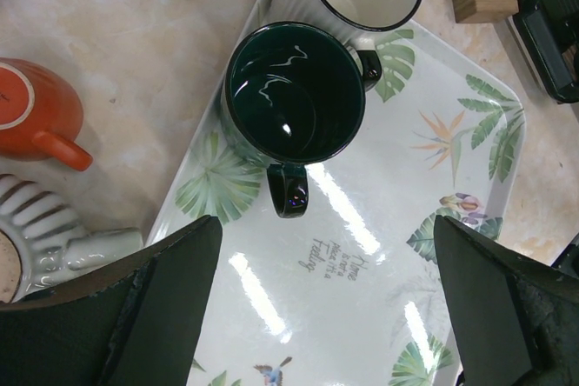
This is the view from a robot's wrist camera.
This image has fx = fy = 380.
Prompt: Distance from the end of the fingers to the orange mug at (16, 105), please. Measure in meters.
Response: Around 0.191 m.

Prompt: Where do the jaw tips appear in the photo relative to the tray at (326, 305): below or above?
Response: Above.

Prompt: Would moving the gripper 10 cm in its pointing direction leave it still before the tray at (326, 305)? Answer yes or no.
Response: No.

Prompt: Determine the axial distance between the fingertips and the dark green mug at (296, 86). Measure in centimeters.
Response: Around 17.3 cm.

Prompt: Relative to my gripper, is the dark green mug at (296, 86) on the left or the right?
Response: Left.

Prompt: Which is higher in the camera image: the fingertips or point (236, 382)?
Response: The fingertips.

